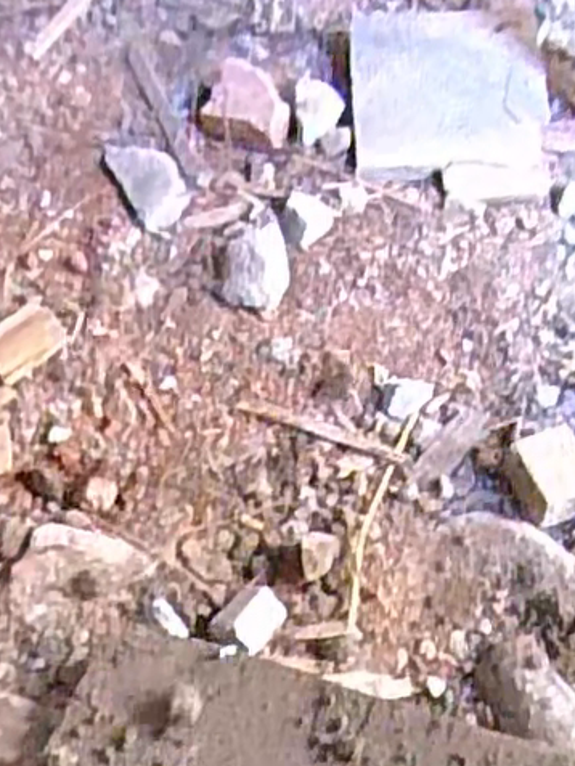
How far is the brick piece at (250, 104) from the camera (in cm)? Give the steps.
Endpoints: (199, 108), (288, 130)
Actual size ≈ 8.1 cm
Size in the image = √((288 − 199)² + (130 − 108)²) = 92 px
Focal length ≈ 970 px
Distance = focal length × actual size ÷ size in the image = 970 × 8.1 ÷ 92 = 85.4 cm
